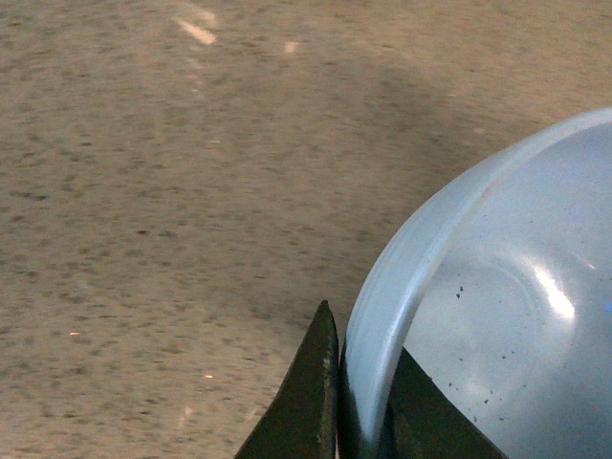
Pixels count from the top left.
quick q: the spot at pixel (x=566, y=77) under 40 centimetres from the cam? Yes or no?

yes

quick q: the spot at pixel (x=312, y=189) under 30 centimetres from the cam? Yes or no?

yes

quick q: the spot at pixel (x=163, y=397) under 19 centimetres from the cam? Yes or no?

yes

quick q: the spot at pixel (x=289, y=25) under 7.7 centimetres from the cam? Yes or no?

no

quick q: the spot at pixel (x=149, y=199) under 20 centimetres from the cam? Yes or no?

yes

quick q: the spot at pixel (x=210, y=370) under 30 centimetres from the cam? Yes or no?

yes

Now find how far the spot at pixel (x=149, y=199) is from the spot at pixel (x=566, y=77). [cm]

approx. 25.3 centimetres

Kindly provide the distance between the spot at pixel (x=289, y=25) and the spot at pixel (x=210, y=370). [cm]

approx. 16.7 centimetres

